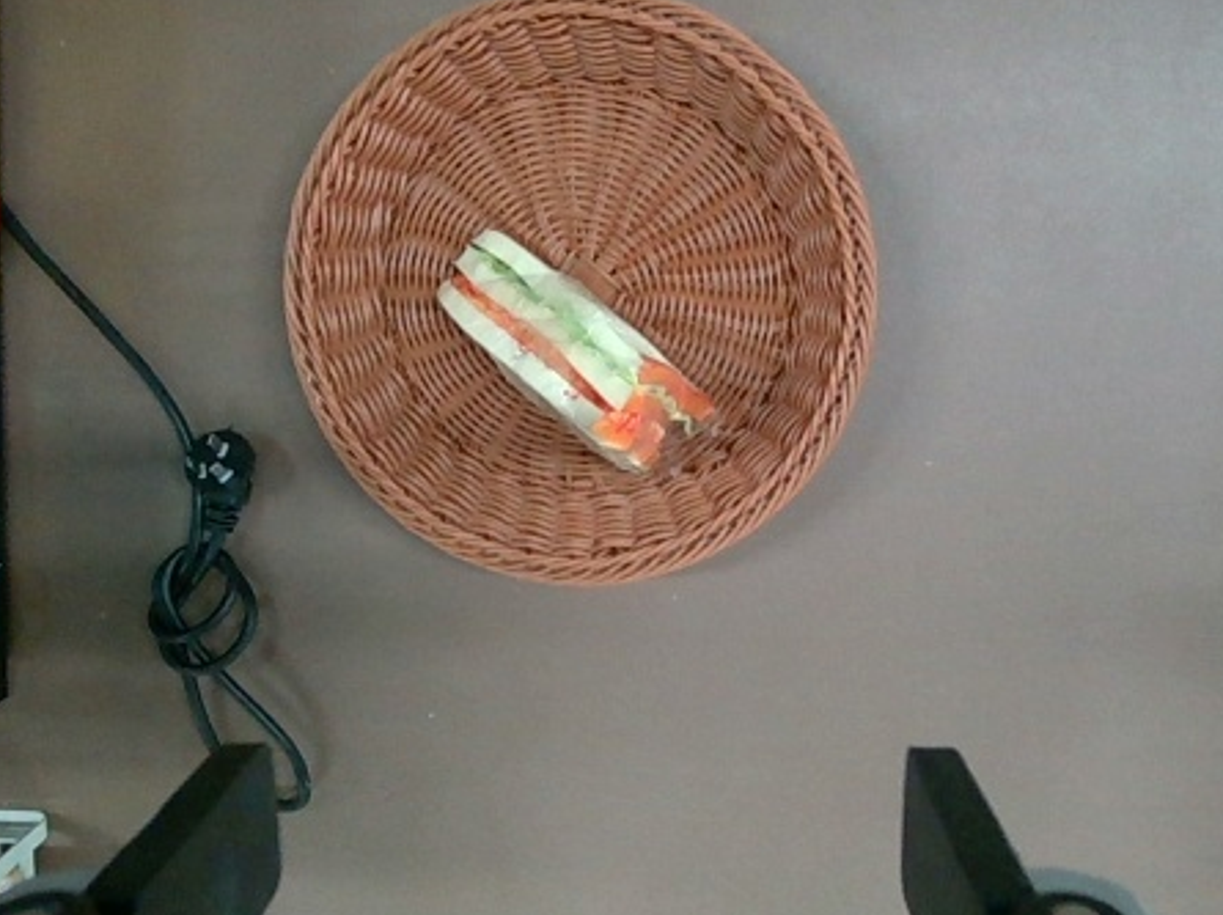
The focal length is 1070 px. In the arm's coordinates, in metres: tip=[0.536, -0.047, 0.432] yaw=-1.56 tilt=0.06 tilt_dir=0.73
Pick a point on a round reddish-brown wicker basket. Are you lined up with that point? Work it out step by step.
Round reddish-brown wicker basket: at (699, 133)
Where the gripper would land: (678, 436)
Offset right in the image ≈ 0.012 m
Offset up in the image ≈ 0.153 m
Image right, in the arm's axes = (cos(yaw), sin(yaw)) = (cos(-1.56), sin(-1.56)) = (0.011, -1.000)
Image up, in the arm's axes = (-sin(yaw), cos(yaw)) = (1.000, 0.011)
Move = offset right × image right + offset up × image up = 0.012 × (0.011, -1.000) + 0.153 × (1.000, 0.011) = (0.153, -0.010) m
Target = tip + move = (0.536, -0.047) + (0.153, -0.010) = (0.689, -0.057) m
Length of the move = √(0.153² + (-0.010)²) = 0.153 m
Lined up (within 0.02 m)? 0.153 ≥ 0.02, so no
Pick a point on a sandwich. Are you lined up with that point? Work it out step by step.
Sandwich: at (581, 350)
Where the gripper would land: (678, 436)
Offset right in the image ≈ -0.042 m
Offset up in the image ≈ 0.045 m
Image right, in the arm's axes = (cos(yaw), sin(yaw)) = (cos(-1.56), sin(-1.56)) = (0.011, -1.000)
Image up, in the arm's axes = (-sin(yaw), cos(yaw)) = (1.000, 0.011)
Move = offset right × image right + offset up × image up = -0.042 × (0.011, -1.000) + 0.045 × (1.000, 0.011) = (0.045, 0.042) m
Target = tip + move = (0.536, -0.047) + (0.045, 0.042) = (0.581, -0.005) m
Length of the move = √(0.045² + 0.042²) = 0.062 m
Lined up (within 0.02 m)? 0.062 ≥ 0.02, so no
